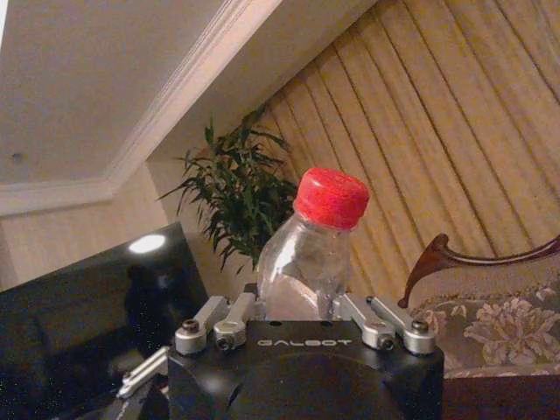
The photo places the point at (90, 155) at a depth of 2.65 m.
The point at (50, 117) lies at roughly 2.01 m from the camera.
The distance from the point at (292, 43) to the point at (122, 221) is 2.20 m.
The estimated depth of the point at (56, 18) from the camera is 1.42 m.
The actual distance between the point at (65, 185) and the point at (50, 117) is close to 1.05 m.
